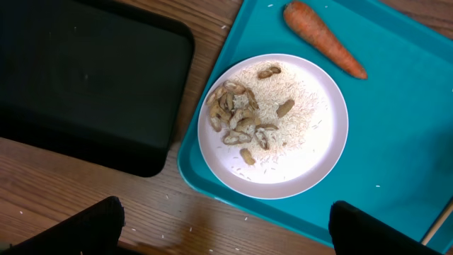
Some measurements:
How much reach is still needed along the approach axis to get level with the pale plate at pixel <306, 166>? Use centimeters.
18.6cm.
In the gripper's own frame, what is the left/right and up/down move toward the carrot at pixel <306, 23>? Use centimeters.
Right 8.6cm, then up 6.5cm.
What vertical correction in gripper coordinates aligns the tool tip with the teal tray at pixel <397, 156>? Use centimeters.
Down 10.1cm.
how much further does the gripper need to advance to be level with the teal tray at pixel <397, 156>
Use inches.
7.6in.
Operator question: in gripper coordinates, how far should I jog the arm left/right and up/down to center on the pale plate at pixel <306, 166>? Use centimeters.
Right 10.7cm, then down 11.2cm.
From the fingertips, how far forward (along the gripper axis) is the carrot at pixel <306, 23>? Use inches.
8.0in.
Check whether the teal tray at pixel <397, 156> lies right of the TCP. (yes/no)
Yes.
